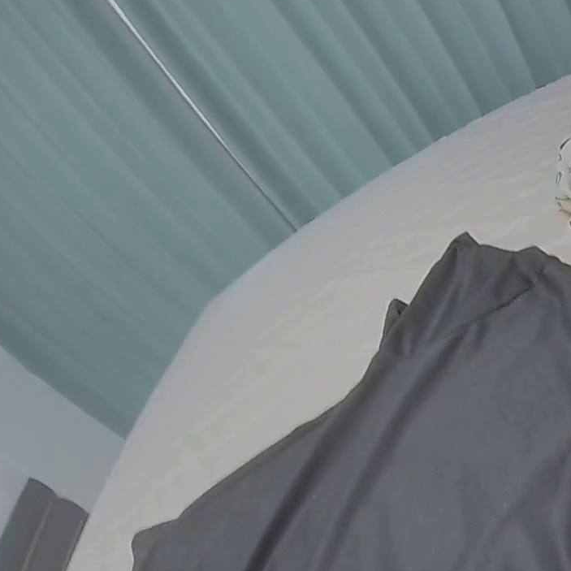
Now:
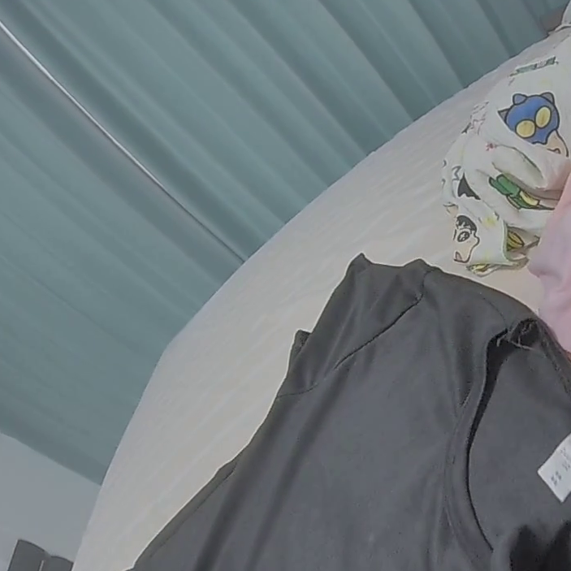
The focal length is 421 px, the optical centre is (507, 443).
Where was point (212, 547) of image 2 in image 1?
[290, 503]
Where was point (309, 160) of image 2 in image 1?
[374, 133]
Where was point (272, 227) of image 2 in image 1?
[328, 194]
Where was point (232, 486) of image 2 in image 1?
[318, 443]
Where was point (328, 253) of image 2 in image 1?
[409, 228]
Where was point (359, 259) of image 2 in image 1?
[463, 237]
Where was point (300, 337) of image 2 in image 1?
[396, 306]
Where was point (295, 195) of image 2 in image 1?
[352, 166]
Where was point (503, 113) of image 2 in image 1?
out of view
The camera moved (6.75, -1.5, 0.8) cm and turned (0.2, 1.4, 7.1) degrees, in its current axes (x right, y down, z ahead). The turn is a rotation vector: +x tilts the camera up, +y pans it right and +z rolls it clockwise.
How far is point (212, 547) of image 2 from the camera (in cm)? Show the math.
Match in image 1: (290, 503)
Lens distortion: too large to triangulate
Estimated depth ≈ 28.5 cm
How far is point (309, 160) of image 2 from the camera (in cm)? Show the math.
Match in image 1: (374, 133)
Lens distortion: too large to triangulate
Estimated depth ≈ 120.3 cm
